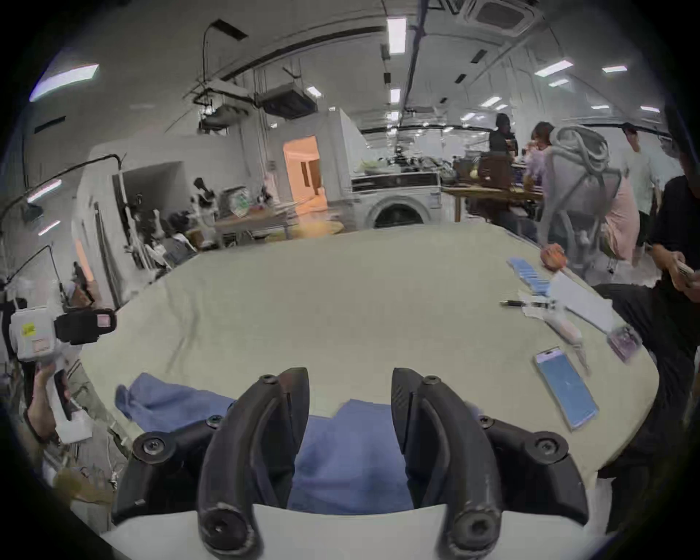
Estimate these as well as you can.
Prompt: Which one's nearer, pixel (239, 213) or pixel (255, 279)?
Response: pixel (255, 279)

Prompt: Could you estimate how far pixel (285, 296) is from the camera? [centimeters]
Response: about 55 cm

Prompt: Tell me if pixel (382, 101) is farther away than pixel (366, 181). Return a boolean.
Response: true

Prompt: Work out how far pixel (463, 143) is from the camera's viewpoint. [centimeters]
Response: about 593 cm

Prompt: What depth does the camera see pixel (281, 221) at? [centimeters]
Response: about 139 cm

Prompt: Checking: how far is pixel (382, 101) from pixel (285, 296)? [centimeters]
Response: about 821 cm

